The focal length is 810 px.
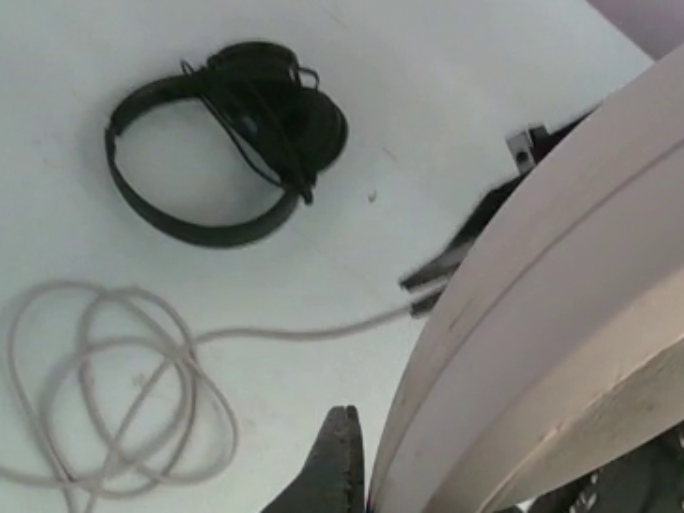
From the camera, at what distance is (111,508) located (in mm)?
518

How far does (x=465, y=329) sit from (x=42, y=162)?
58.5 cm

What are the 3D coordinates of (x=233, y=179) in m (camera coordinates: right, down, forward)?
(-0.083, -0.059, 0.650)

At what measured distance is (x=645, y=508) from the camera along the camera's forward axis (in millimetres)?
601

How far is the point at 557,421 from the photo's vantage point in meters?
0.070

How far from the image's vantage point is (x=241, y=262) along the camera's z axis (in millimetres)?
619

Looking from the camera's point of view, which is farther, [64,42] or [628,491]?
[64,42]

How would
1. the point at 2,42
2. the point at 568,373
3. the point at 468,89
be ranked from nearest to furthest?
the point at 568,373 → the point at 2,42 → the point at 468,89

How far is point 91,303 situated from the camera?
1.892 feet

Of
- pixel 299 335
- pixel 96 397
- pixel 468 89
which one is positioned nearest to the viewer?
pixel 96 397

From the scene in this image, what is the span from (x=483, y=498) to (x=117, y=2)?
692mm

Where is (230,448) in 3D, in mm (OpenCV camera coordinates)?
(-76, 132, 553)

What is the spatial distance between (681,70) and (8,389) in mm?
530

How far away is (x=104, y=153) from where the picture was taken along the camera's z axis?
63.3 cm

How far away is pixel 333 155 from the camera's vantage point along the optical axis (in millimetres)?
634

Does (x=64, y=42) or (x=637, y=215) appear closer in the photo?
(x=637, y=215)

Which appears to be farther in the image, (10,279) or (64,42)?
(64,42)

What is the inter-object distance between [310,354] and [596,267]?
0.535 metres

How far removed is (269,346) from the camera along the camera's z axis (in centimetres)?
59.4

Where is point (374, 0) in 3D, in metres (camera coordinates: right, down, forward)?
(0.033, -0.236, 0.775)

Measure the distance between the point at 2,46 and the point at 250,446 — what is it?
36.2 centimetres

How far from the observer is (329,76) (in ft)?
2.365

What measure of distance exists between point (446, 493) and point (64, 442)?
0.498 metres
